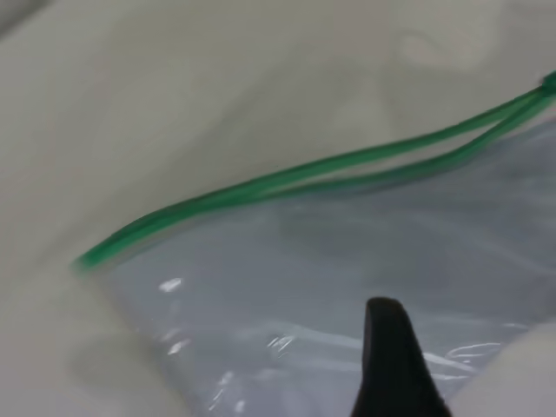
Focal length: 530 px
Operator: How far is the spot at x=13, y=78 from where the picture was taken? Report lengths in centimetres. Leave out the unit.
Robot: 38
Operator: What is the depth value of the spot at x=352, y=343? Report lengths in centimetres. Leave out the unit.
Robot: 38
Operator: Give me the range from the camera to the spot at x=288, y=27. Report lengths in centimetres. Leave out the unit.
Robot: 43
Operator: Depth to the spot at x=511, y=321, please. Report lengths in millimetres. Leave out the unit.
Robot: 396
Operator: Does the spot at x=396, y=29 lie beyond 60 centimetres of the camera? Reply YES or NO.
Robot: NO.
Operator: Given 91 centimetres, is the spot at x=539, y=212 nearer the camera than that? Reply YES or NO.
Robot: YES.
